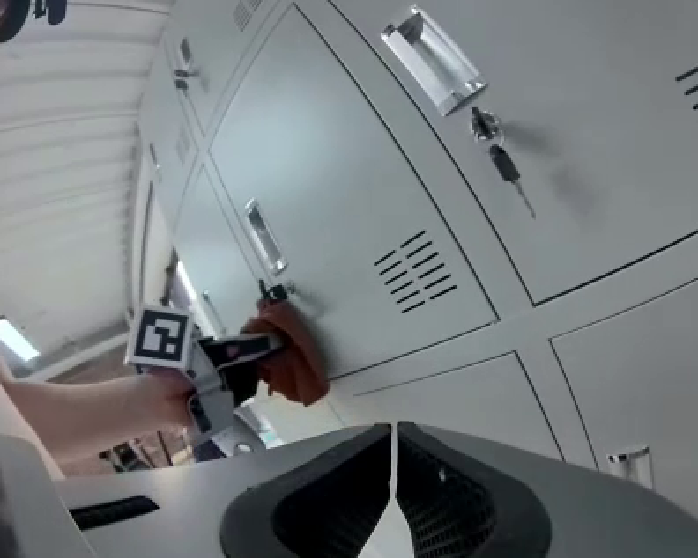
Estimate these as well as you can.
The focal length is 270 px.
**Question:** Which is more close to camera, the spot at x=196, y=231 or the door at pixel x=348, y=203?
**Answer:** Pretty sure it's the door at pixel x=348, y=203.

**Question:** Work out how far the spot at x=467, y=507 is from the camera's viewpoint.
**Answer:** Depth: 5.4 centimetres.

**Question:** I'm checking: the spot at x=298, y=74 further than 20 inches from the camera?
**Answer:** no

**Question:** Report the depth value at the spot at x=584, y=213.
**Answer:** Roughly 14.0 centimetres.

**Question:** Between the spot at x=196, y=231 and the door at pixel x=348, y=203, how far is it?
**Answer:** Close to 38.7 centimetres.

